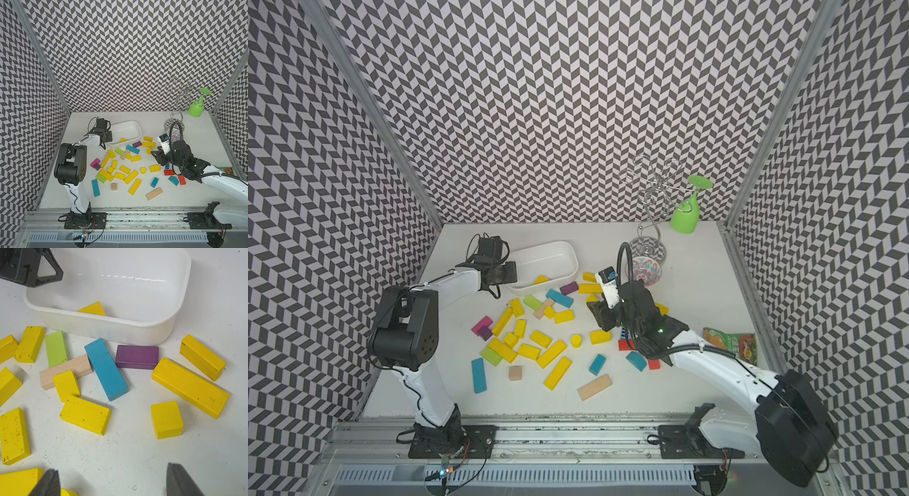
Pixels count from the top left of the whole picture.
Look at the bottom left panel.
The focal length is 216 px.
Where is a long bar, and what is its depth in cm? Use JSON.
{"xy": [190, 387], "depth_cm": 26.9}
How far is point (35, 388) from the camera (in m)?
0.325
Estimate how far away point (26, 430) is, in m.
0.288
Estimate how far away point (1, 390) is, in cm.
31.0
